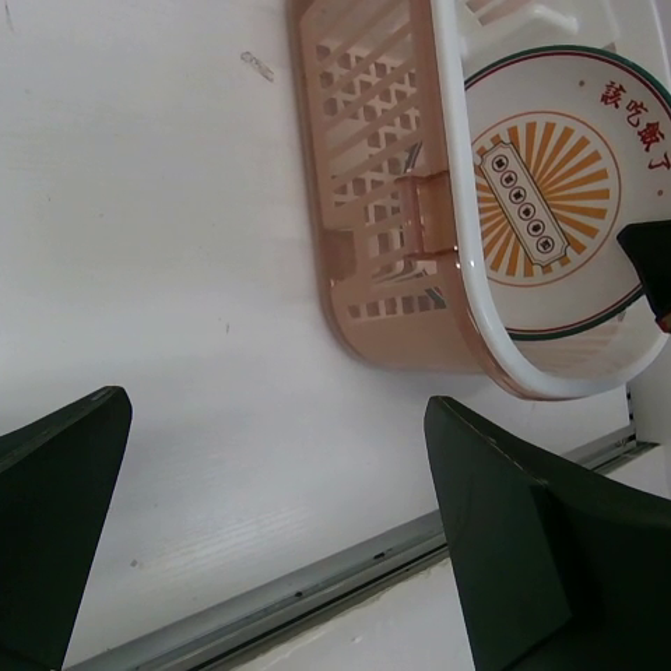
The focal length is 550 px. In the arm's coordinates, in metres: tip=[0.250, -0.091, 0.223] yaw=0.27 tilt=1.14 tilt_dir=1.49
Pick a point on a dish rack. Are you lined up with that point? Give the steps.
Dish rack: pixel (382, 66)
Spot straight below the gripper: (69, 410)
Gap right in the image ≈ 0.145 m
Gap up in the image ≈ 0.215 m
Image right, in the arm's axes = (cos(yaw), sin(yaw)) = (cos(0.27), sin(0.27)) = (0.964, 0.267)
Image up, in the arm's axes = (-sin(yaw), cos(yaw)) = (-0.267, 0.964)
Move = gap right × image right + gap up × image up = 0.145 × (0.964, 0.267) + 0.215 × (-0.267, 0.964) = (0.082, 0.246) m
New position = tip + move = (0.250, -0.091) + (0.082, 0.246) = (0.332, 0.155) m
Distance to move = √(0.082² + 0.246²) = 0.259 m
Lined up (within 0.02 m)? 0.259 ≥ 0.02, so no
